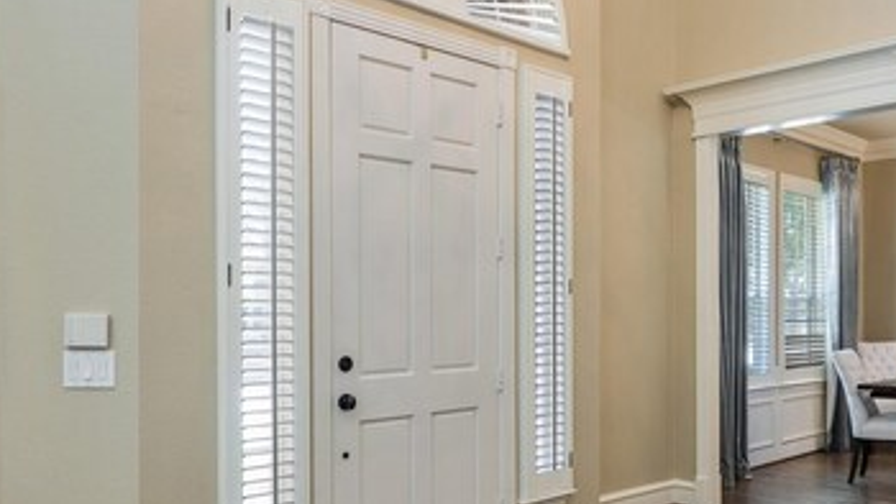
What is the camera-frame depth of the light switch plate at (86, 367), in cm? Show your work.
Edge pixels: (62, 369), (116, 369)
Actual size across the line of sight ≈ 18.9 cm
Apparent size = 116 - 62 = 54 px
Focal length ≈ 810 px
Depth = focal length * actual size / apparent size = 810 * 18.9 / 54 = 283.5 cm
